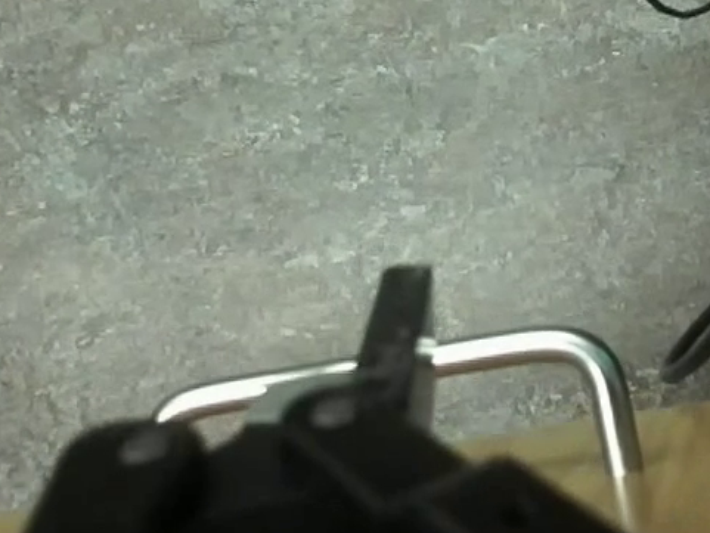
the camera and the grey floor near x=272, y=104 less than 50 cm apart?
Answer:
no
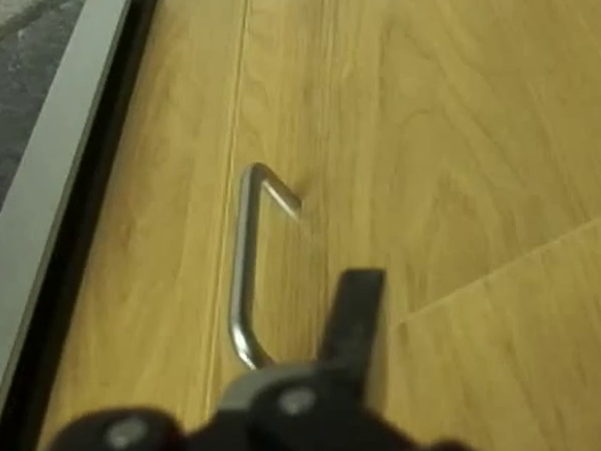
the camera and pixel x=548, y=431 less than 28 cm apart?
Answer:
yes
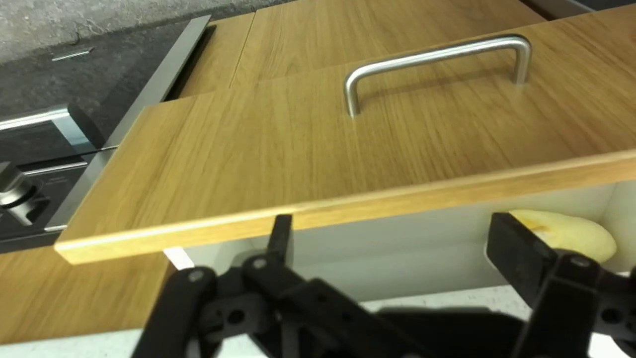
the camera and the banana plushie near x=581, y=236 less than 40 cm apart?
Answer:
yes
